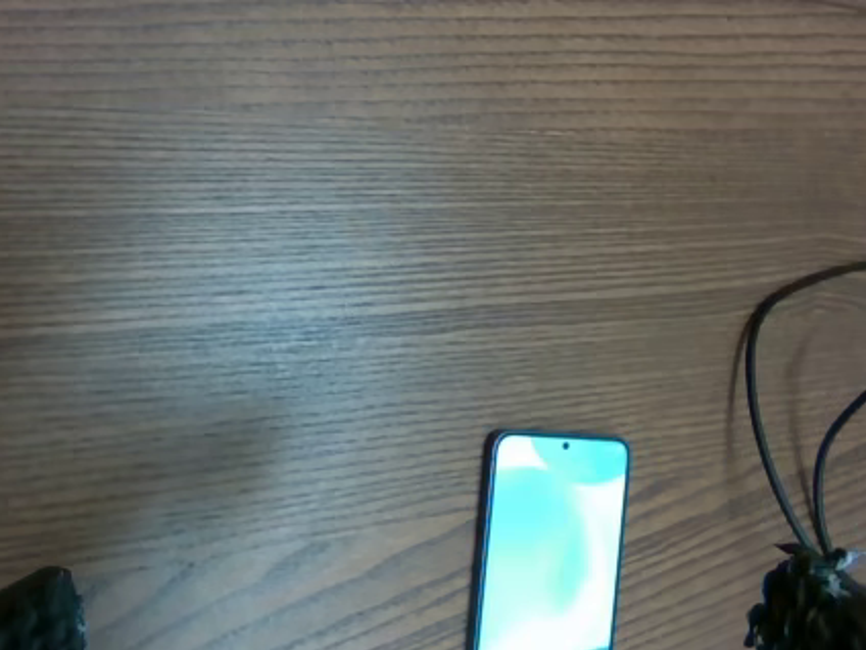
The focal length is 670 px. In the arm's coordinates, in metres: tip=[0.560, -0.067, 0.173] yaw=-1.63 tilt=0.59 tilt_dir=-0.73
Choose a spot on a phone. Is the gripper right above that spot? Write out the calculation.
Phone: at (544, 616)
Spot straight below the gripper: (224, 453)
Gap right in the image: about 0.143 m
Gap up in the image: about -0.081 m
Image right, in the arm's axes = (cos(yaw), sin(yaw)) = (cos(-1.63), sin(-1.63)) = (-0.059, -0.998)
Image up, in the arm's axes = (-sin(yaw), cos(yaw)) = (0.998, -0.059)
Move = gap right * image right + gap up * image up = 0.143 * (-0.059, -0.998) + (-0.081) * (0.998, -0.059) = (-0.089, -0.138) m
Target = tip + move = (0.560, -0.067) + (-0.089, -0.138) = (0.471, -0.205) m
Distance to move = sqrt((-0.089)^2 + (-0.138)^2) = 0.164 m
Lined up (within 0.02 m)? 0.164 >= 0.02, so no
